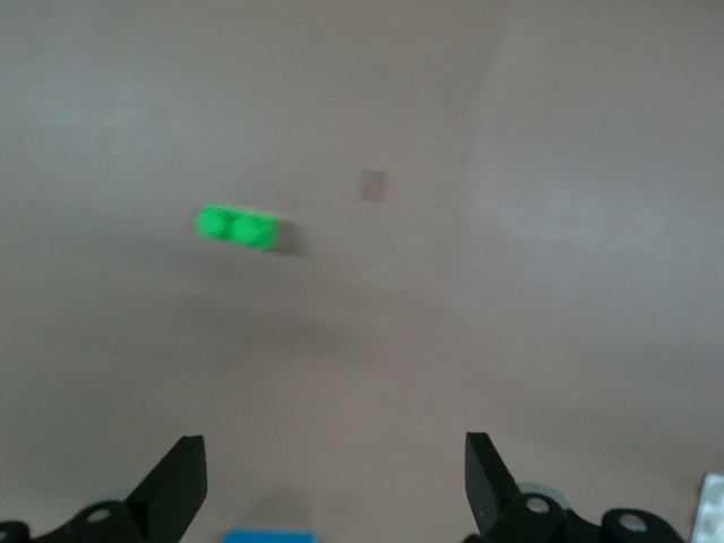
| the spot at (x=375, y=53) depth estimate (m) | 0.426 |
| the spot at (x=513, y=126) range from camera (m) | 0.424 |
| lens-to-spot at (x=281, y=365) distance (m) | 0.463 |
